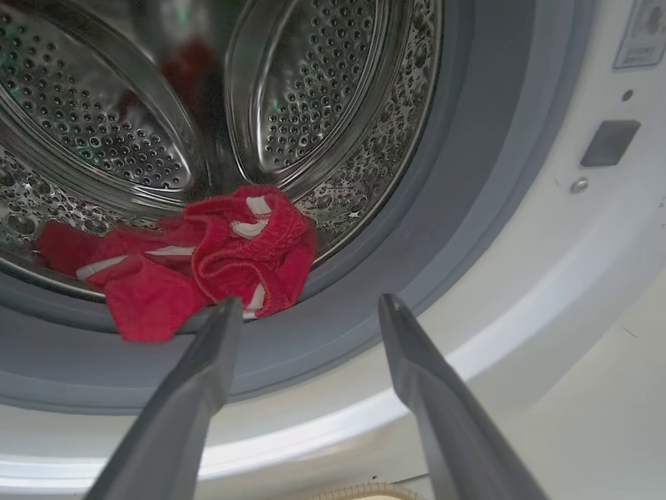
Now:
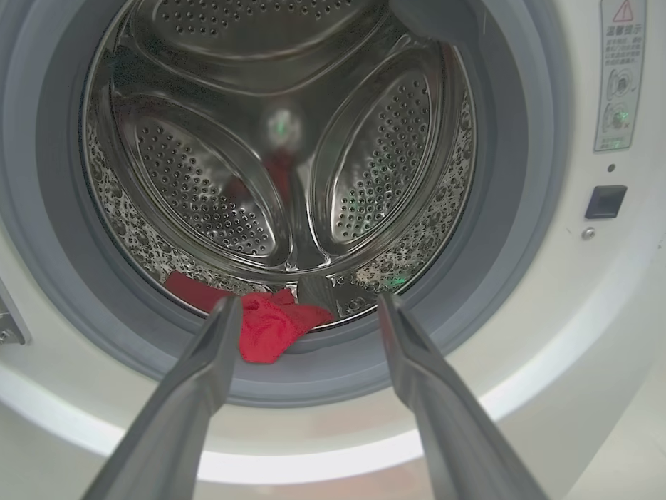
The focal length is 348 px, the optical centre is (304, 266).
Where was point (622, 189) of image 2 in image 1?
[633, 126]
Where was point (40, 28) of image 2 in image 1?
out of view
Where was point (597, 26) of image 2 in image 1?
out of view
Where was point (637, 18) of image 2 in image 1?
out of view
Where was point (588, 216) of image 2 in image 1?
[584, 162]
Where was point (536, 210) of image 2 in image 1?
[521, 156]
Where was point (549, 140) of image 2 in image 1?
[561, 46]
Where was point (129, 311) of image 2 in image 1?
out of view
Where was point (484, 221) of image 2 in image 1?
[446, 166]
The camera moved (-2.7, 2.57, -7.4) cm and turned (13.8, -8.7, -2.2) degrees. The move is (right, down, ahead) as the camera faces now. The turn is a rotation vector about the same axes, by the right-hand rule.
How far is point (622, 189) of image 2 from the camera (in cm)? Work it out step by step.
Same point in image 1: (633, 126)
Lens distortion: too large to triangulate
Depth by eye: about 20.5 cm
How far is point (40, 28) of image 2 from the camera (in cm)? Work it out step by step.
Same point in image 1: out of view, so can't triangulate
Depth by eye: about 15.9 cm
